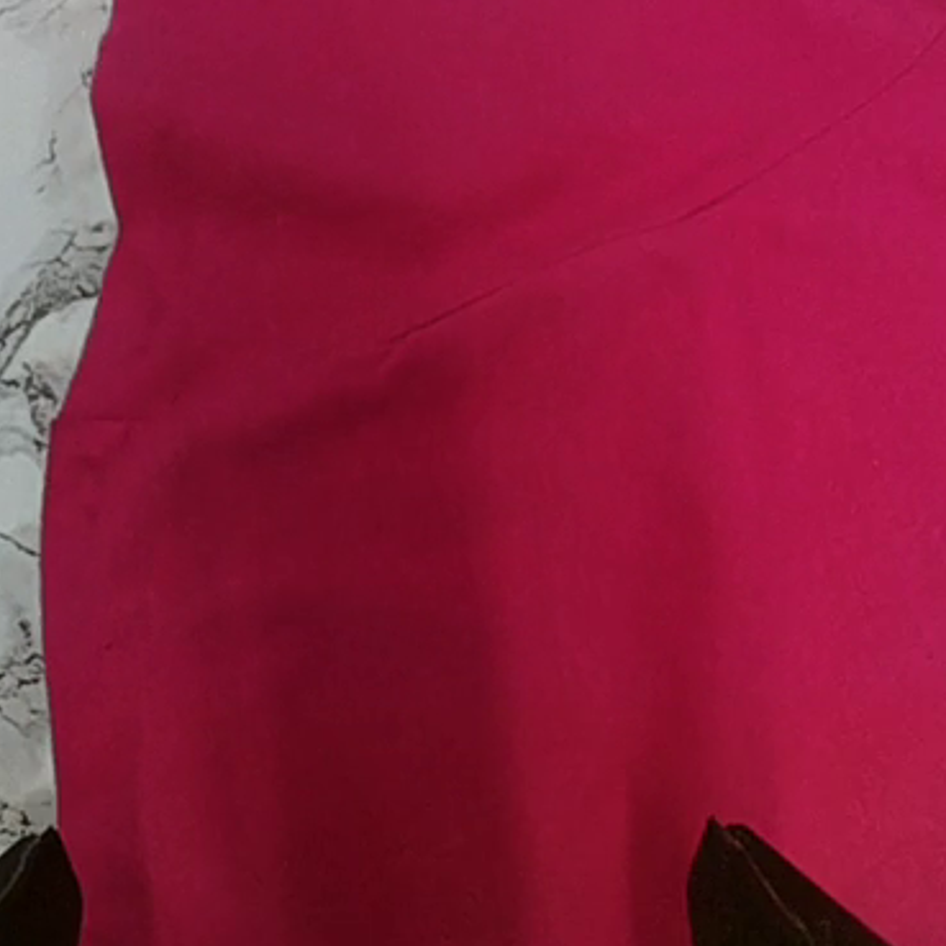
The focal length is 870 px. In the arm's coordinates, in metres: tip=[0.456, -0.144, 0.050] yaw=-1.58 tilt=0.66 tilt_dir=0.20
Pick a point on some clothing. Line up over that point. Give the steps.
Clothing: pixel (619, 421)
Going straight down, the gripper lands at: (418, 823)
Offset right in the image: about 0.033 m
Offset up in the image: about 0.062 m
Image right, in the arm's axes = (cos(yaw), sin(yaw)) = (cos(-1.58), sin(-1.58)) = (-0.009, -1.000)
Image up, in the arm's axes = (-sin(yaw), cos(yaw)) = (1.000, -0.009)
Move = offset right * image right + offset up * image up = 0.033 * (-0.009, -1.000) + 0.062 * (1.000, -0.009) = (0.062, -0.034) m
Goal = tip + move = (0.456, -0.144) + (0.062, -0.034) = (0.518, -0.178) m
Distance to move = sqrt(0.062^2 + (-0.034)^2) = 0.071 m
Lined up already (within 0.02 m)? 0.071 >= 0.02, so no
